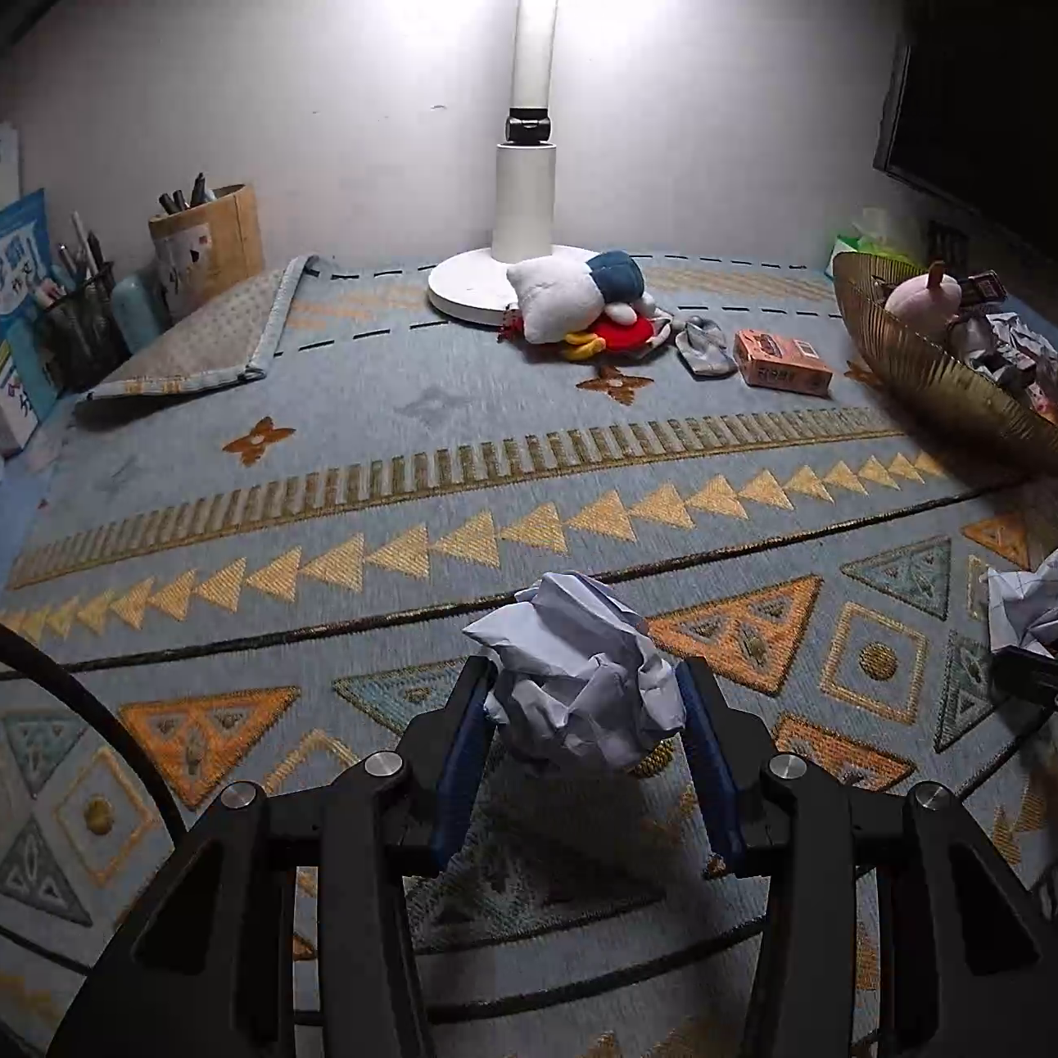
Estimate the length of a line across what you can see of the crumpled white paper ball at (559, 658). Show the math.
True size ≈ 4.7 cm
Endpoints: (514, 597), (636, 764)
Apparent size = √((636 − 514)² + (764 − 597)²) = 207 px
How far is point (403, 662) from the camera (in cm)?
15.6
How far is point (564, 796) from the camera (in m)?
0.13
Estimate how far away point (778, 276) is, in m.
0.45
